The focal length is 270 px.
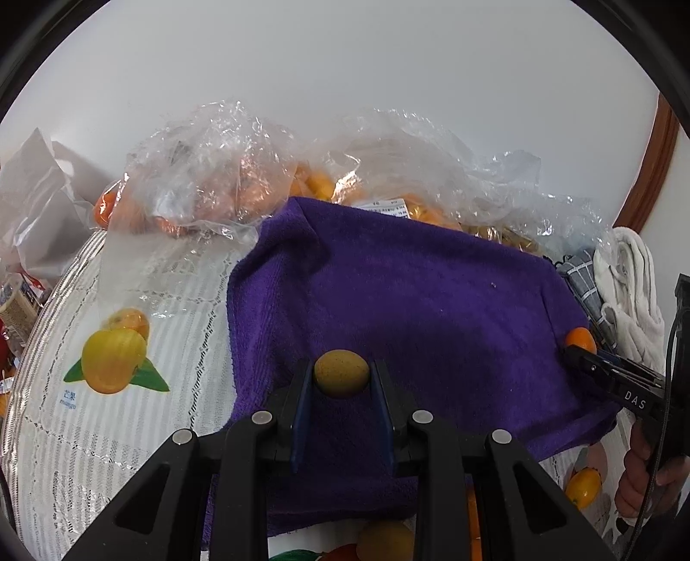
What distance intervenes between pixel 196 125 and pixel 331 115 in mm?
149

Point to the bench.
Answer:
(108, 432)

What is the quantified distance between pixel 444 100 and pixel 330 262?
256 millimetres

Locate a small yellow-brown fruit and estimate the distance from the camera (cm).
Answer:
(342, 373), 11.1 cm

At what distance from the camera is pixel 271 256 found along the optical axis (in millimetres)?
157

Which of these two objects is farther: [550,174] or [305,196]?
[550,174]

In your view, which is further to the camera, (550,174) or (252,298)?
(550,174)

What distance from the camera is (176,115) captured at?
0.740ft

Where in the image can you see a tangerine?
(581, 339)

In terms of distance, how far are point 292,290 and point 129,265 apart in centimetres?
15.1

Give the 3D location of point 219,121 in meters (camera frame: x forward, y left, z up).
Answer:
(0.183, 0.111, 0.162)

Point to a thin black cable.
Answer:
(655, 461)

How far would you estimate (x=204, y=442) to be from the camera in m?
0.07

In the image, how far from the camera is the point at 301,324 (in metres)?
0.15

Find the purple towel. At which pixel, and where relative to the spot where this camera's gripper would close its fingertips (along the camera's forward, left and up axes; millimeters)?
(431, 302), offset (79, -75, 32)

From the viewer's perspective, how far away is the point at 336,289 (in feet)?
0.64

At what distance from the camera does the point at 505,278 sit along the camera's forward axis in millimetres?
260

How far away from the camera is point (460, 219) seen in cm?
26.8

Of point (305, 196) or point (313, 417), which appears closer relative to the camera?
point (313, 417)

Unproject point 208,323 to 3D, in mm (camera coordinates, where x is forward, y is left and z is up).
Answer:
(157, 87, -15)

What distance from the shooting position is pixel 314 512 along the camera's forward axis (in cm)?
8.9

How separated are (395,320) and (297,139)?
0.20m
